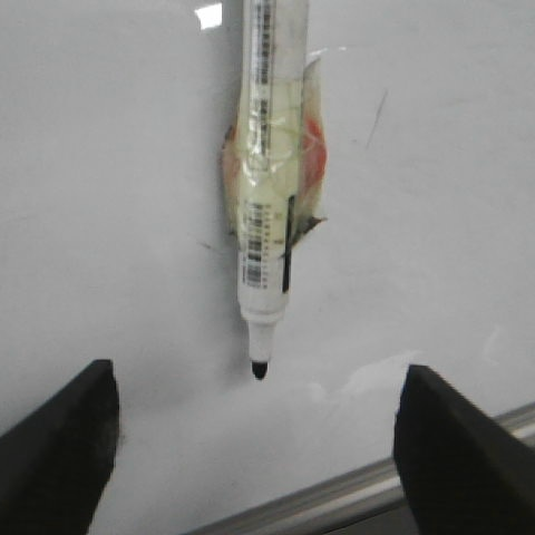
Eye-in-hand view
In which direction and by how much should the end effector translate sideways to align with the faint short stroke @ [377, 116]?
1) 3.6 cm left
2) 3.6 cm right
2) 3.6 cm right

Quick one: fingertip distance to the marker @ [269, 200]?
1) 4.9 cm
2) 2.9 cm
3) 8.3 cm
1) 4.9 cm

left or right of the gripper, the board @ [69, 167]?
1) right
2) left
2) left

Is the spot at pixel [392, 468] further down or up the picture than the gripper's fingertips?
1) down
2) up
1) down

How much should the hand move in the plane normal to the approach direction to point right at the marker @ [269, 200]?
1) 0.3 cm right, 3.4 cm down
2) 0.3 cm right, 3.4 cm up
2) 0.3 cm right, 3.4 cm up

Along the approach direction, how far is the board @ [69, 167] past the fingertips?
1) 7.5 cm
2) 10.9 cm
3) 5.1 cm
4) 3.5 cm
3) 5.1 cm

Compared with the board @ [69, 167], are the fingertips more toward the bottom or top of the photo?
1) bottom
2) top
1) bottom

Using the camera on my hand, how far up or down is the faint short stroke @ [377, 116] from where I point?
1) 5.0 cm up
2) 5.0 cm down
1) 5.0 cm up

